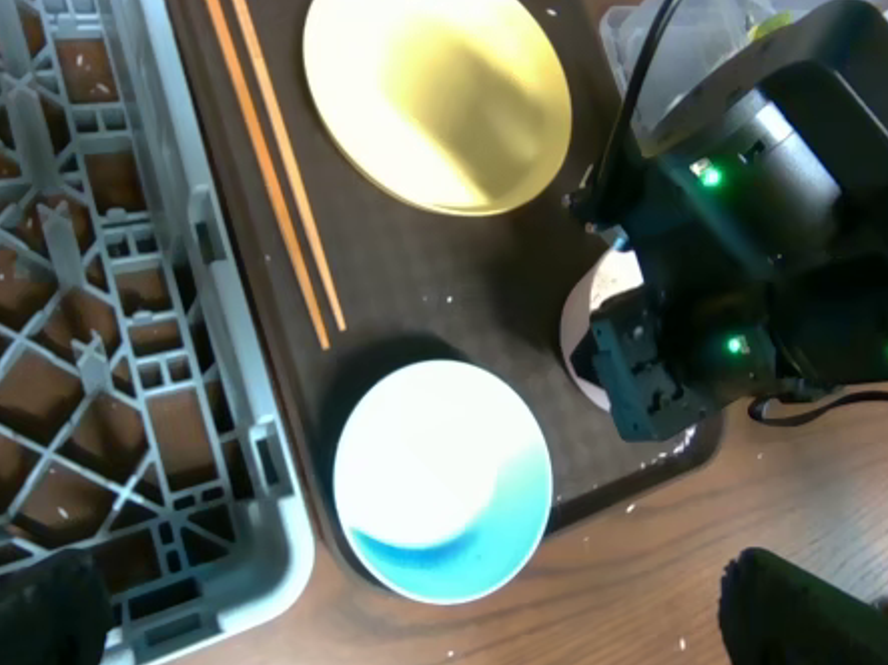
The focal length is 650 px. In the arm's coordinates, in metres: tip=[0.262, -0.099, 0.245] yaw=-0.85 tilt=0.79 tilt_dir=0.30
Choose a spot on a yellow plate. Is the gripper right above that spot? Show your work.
Yellow plate: pixel (433, 67)
Going straight down, the gripper lands at: (208, 540)
Error right in the picture ≈ 0.117 m
Error up in the picture ≈ 0.300 m
Picture right, in the arm's axes = (cos(yaw), sin(yaw)) = (cos(-0.85), sin(-0.85)) = (0.660, -0.751)
Picture up, in the arm's axes = (-sin(yaw), cos(yaw)) = (0.751, 0.660)
Move = error right × picture right + error up × picture up = 0.117 × (0.660, -0.751) + 0.300 × (0.751, 0.660) = (0.303, 0.110) m
Target = tip + move = (0.262, -0.099) + (0.303, 0.110) = (0.565, 0.011) m
Length of the move = √(0.303² + 0.110²) = 0.322 m
Lined up (within 0.02 m)? 0.322 ≥ 0.02, so no
